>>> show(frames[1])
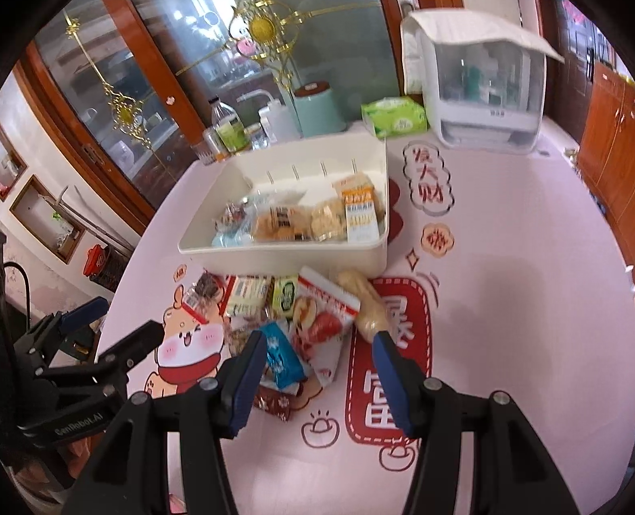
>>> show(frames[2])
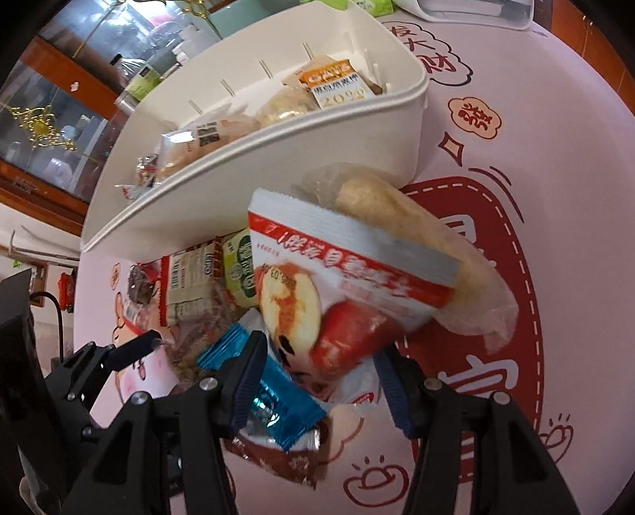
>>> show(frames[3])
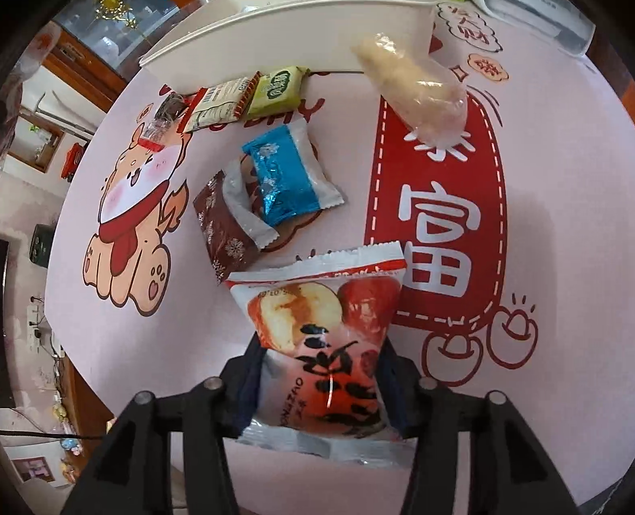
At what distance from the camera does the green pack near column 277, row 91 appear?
about 172 mm
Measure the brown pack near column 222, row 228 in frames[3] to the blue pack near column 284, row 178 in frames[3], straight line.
about 52 mm
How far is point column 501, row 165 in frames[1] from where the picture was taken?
about 370 mm
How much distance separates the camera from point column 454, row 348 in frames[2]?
about 122 mm
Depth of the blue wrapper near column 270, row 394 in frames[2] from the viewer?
about 121 mm
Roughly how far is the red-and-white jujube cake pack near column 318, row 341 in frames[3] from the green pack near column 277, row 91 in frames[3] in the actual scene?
about 194 mm
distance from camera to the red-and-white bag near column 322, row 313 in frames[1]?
about 239 mm
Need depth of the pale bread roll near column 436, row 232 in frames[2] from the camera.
about 91 mm
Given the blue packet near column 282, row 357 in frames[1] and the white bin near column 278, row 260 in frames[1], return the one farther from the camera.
the white bin
